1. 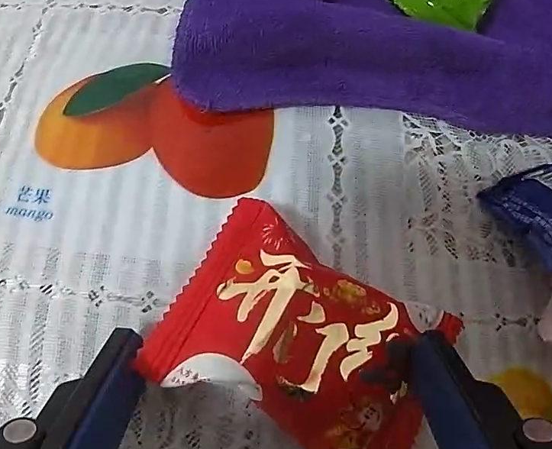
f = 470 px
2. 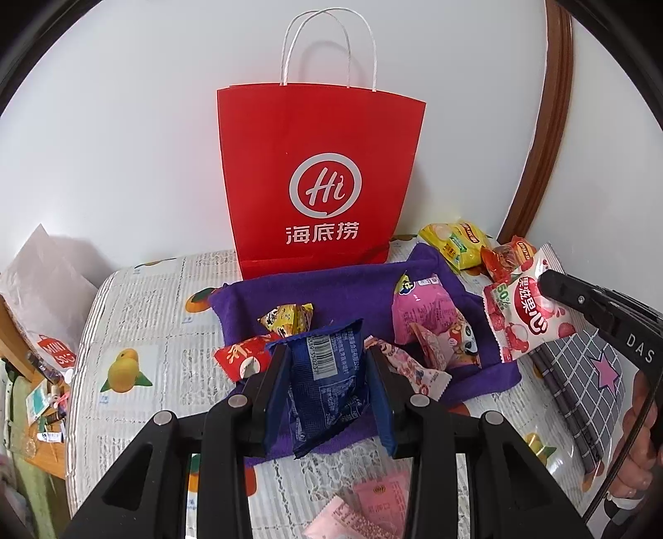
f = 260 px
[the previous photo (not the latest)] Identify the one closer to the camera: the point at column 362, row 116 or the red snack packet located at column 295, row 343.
red snack packet located at column 295, row 343

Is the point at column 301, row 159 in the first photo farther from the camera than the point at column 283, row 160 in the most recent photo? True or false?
false

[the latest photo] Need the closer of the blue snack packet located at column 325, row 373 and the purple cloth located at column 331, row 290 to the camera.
blue snack packet

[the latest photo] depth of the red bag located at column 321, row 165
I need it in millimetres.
252

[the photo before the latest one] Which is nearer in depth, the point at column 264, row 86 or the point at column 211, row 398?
point at column 211, row 398

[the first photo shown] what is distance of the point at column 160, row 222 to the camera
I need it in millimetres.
137

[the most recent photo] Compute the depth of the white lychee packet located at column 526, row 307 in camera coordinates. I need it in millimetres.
143

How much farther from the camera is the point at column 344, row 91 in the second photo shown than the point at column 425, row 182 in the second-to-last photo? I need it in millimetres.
42

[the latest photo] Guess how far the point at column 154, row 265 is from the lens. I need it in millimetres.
377

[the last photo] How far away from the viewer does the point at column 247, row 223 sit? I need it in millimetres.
285

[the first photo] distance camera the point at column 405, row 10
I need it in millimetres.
182

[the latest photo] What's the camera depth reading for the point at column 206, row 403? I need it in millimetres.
234

